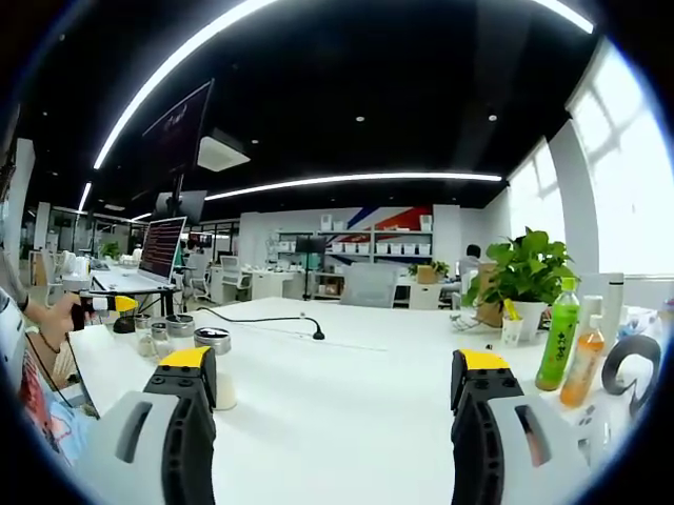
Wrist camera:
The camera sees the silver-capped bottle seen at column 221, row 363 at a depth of 10 in.
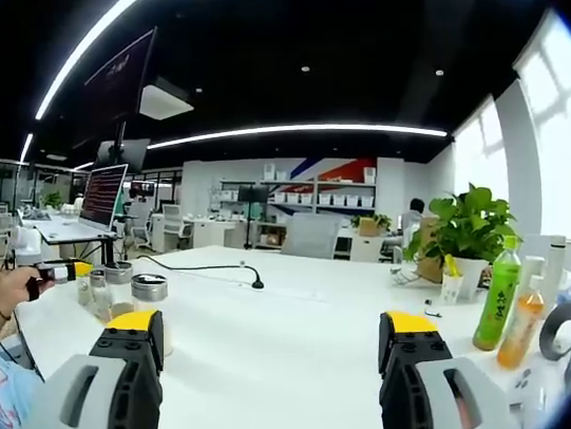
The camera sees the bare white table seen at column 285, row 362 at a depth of 11 in.
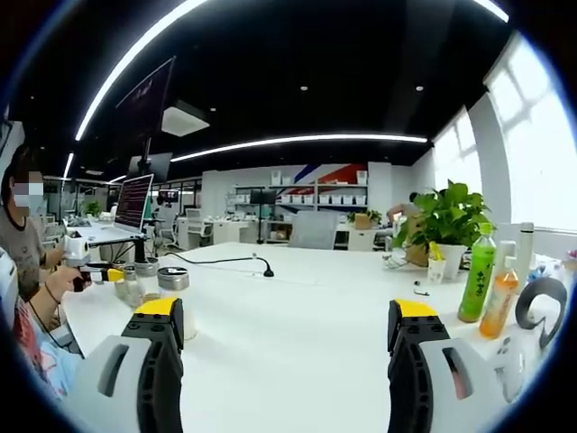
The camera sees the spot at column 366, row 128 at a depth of 127 in.
